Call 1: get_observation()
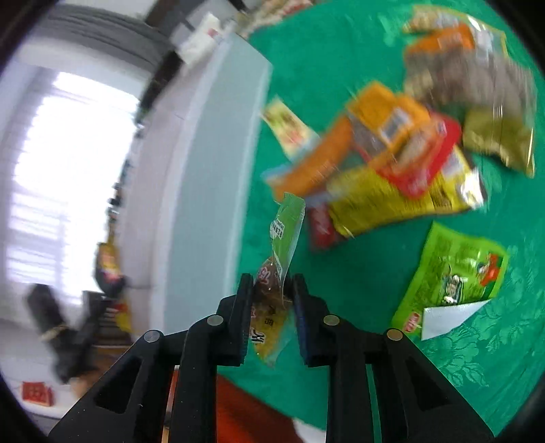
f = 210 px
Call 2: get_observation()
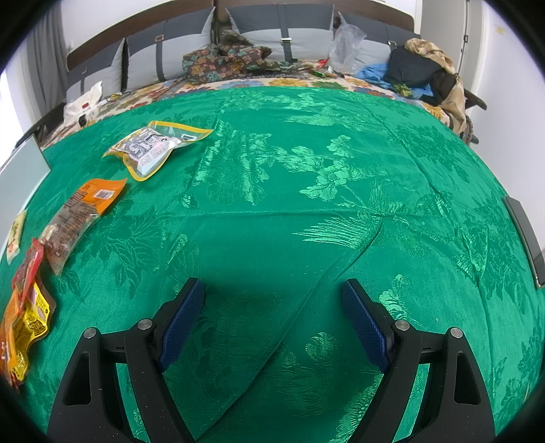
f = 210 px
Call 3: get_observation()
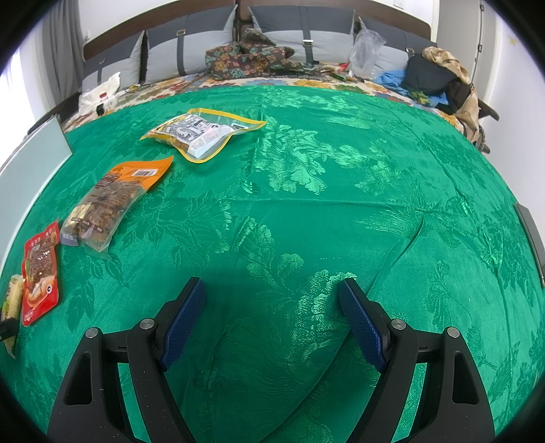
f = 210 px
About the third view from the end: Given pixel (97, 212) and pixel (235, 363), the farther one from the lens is pixel (97, 212).
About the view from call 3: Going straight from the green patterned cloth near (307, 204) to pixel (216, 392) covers 13.9 cm.
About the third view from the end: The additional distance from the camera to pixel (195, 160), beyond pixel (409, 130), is 11.3 cm.
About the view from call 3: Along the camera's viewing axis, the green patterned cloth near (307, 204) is 15.7 cm out.
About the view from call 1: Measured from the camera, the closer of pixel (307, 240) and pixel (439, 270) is pixel (439, 270).
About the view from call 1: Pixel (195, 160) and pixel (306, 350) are 24.7 cm apart.
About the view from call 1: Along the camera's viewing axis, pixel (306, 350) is 6.2 cm out.
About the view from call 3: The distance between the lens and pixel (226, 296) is 11.5 cm.
